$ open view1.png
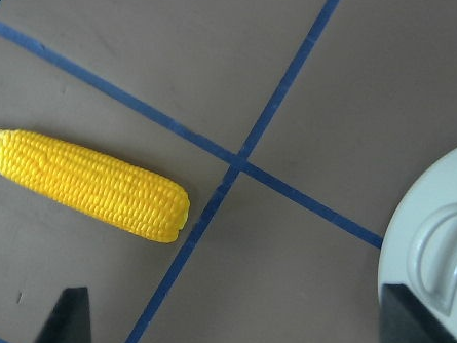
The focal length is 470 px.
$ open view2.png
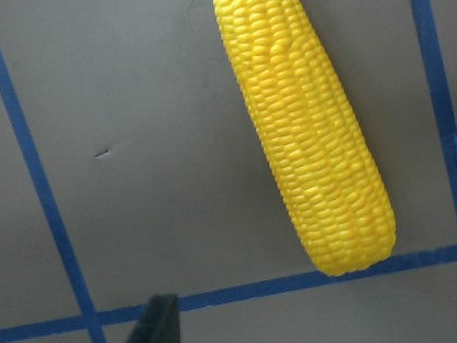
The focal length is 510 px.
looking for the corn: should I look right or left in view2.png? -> right
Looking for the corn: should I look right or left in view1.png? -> left
